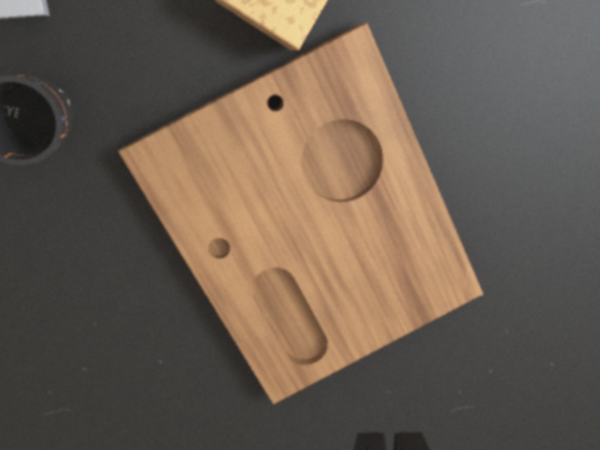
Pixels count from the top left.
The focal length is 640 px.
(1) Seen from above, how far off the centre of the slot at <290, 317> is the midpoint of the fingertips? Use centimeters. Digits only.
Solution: 7.3
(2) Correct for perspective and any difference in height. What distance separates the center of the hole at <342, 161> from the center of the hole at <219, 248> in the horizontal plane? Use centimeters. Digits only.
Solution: 7.6
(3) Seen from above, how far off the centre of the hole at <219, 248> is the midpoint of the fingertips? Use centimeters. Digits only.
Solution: 4.2
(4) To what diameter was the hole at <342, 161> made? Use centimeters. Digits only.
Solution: 4.2
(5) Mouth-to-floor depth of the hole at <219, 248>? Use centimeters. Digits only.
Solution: 0.5
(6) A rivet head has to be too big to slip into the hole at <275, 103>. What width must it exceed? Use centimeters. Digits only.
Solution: 0.8
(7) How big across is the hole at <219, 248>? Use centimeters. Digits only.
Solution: 1.1
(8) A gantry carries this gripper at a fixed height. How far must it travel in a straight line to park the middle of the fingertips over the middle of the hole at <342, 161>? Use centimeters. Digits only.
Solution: 3.8
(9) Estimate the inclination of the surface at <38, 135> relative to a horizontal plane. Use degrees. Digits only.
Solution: 0
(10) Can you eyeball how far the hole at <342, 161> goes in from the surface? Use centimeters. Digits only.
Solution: 0.7
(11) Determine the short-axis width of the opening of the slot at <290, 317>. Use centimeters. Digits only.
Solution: 2.4
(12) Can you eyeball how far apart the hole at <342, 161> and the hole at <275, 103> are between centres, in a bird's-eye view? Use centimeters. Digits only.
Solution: 4.4
